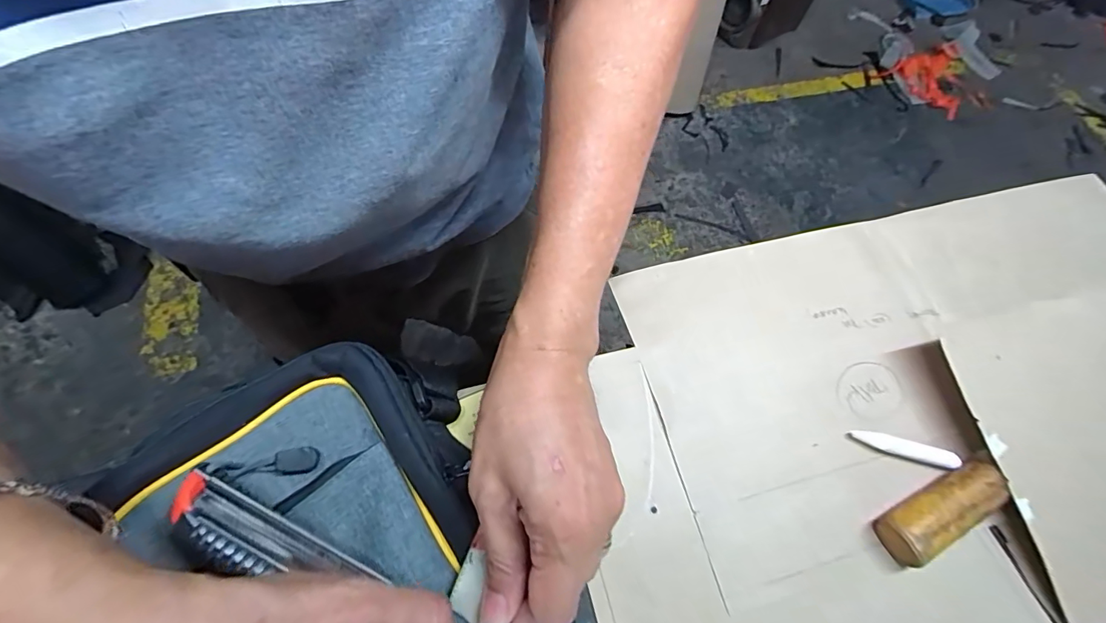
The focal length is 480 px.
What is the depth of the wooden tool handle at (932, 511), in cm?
29.4
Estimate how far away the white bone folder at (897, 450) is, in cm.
31.4
